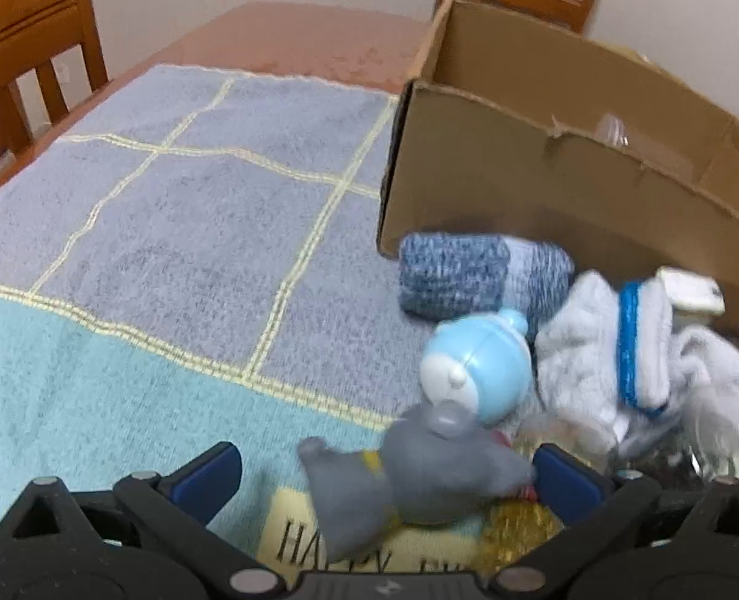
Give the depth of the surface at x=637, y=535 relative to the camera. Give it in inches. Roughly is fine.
3 in
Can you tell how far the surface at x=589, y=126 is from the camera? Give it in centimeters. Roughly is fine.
36 cm
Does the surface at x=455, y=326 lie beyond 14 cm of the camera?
yes
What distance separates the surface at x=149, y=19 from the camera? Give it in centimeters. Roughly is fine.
113 cm
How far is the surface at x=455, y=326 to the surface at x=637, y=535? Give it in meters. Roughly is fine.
0.12 m
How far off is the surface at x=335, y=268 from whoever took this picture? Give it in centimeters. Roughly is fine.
25 cm
